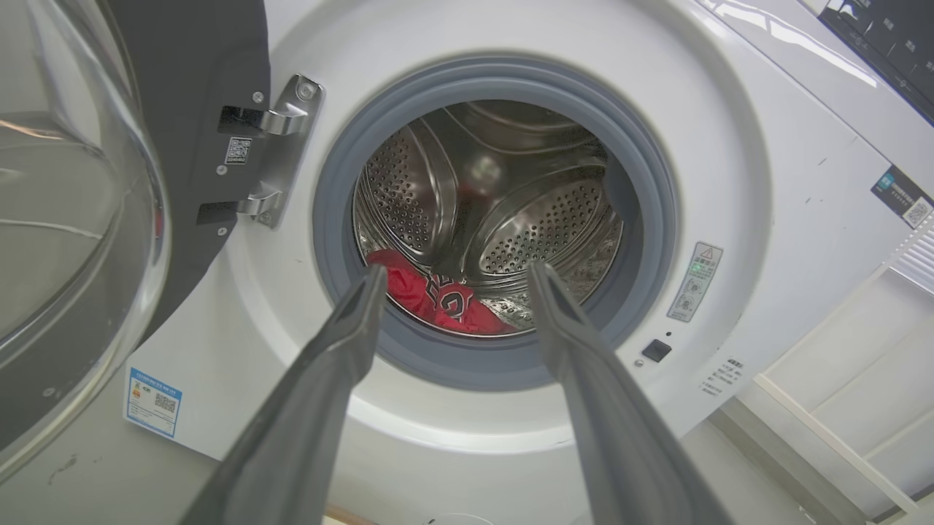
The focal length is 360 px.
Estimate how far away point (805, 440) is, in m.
1.52
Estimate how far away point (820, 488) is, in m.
1.31
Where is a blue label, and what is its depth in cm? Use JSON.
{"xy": [154, 400], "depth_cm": 44.3}
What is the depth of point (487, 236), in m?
0.75
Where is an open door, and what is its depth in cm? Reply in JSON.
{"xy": [65, 218], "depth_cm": 18.9}
